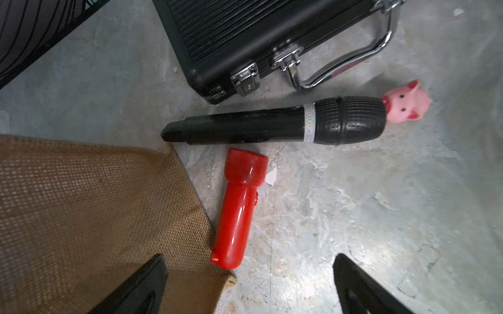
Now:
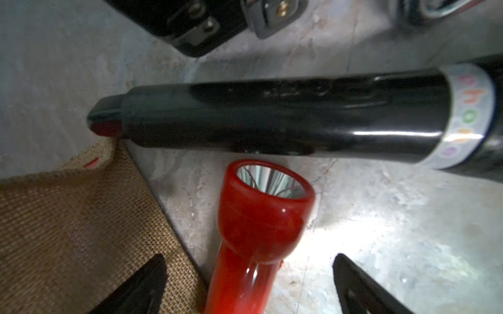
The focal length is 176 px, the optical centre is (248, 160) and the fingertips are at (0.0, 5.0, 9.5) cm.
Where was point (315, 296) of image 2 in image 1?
[280, 231]
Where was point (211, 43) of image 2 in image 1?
[222, 99]
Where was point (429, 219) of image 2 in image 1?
[330, 175]
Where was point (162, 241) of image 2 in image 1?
[191, 199]
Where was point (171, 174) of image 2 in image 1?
[197, 163]
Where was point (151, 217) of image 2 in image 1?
[186, 185]
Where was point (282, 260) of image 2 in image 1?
[255, 189]
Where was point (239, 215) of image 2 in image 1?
[234, 162]
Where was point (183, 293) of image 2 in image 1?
[202, 232]
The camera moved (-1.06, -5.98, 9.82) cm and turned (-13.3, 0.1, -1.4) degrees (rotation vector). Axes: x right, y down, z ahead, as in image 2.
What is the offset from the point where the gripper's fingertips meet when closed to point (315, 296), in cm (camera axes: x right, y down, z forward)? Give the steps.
In image 1: (280, 231)
Lens distortion: small
With the camera's turn undone = (280, 231) rotated by (13.3, -0.1, 1.4) degrees = (277, 188)
Disparity in y = 188 − 296 = -108 px
Pixels from centre = 188 − 160 = 28 px
Depth = (focal length × move down − pixels from centre × move ahead) / disparity = (176 × (-5.98) − 28 × 9.82) / (-108) = (-1052.48 − 274.96) / (-108) = -1327.44 / (-108) = 12.3 cm
Right of the camera ≈ 4.7 cm
Down from the camera ≈ 8.9 cm
Offset = (right, down, depth) − fingertips = (4.7, 8.9, 12.3) − (0.0, 5.0, 9.5) = (4.7, 3.9, 2.8) cm
Between the fingers? no
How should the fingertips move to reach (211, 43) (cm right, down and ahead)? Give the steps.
In image 1: (222, 99)
Lens distortion: small, but non-square pixels can throw off triangulation
Depth ≈ 8.6 cm
Right of the camera ≈ -1.8 cm
Down from the camera ≈ -5.4 cm
Offset = (right, down, depth) − fingertips = (-1.8, -5.4, 8.6) − (0.0, 5.0, 9.5) = (-1.8, -10.4, -0.9) cm
Between the fingers? no
